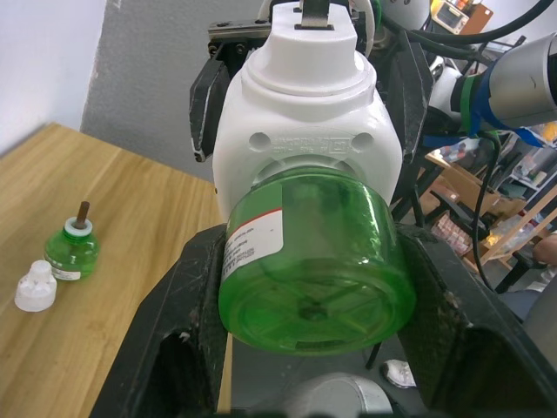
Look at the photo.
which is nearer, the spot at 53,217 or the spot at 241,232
The spot at 241,232

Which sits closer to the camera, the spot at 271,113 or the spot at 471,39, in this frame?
The spot at 271,113

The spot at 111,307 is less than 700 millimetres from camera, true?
Yes

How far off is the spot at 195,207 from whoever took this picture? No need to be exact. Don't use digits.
Four hundred eighty millimetres

